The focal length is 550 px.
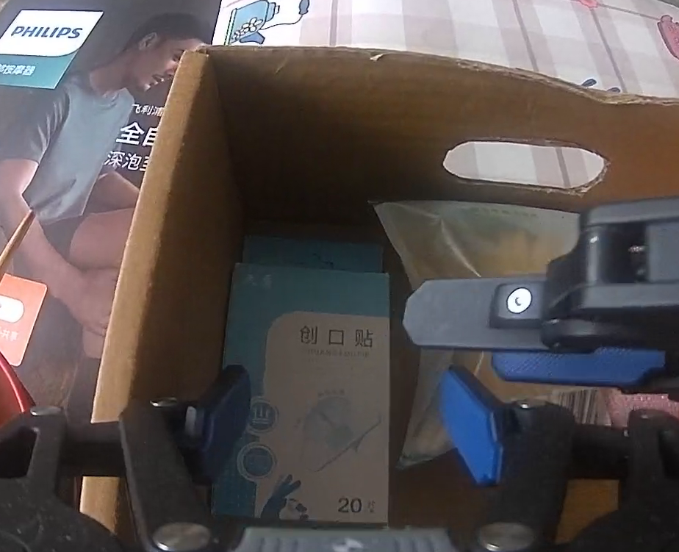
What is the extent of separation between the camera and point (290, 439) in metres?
0.205

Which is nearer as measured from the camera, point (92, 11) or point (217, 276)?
point (217, 276)

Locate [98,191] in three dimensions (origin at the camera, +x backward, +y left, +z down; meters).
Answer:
(-0.336, 0.160, -0.055)

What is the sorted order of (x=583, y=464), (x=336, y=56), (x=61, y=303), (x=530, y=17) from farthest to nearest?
1. (x=530, y=17)
2. (x=61, y=303)
3. (x=336, y=56)
4. (x=583, y=464)

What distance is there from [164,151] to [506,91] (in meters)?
0.124

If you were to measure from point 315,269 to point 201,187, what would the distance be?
0.080 metres

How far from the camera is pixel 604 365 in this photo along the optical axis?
5.21 inches

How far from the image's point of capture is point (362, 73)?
0.609ft

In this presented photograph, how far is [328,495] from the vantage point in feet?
0.648

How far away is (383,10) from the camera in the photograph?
36.7cm

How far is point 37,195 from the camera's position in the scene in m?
0.333

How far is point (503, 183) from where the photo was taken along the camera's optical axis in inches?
9.28

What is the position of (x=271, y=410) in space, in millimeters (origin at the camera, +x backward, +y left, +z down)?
(-209, 27, 53)

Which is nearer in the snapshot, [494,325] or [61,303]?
[494,325]

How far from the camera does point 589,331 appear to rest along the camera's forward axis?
0.287 feet

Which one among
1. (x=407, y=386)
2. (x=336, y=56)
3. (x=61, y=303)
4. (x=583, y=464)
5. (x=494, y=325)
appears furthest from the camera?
(x=61, y=303)

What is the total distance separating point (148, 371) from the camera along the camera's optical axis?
0.444 feet

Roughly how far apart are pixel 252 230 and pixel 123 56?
0.800ft

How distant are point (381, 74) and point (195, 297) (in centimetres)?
10.1

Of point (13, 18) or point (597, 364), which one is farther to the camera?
point (13, 18)

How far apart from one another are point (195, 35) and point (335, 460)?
14.01 inches

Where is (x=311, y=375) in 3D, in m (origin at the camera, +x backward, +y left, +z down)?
(-0.216, 0.011, 0.040)

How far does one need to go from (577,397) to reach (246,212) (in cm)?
16.9
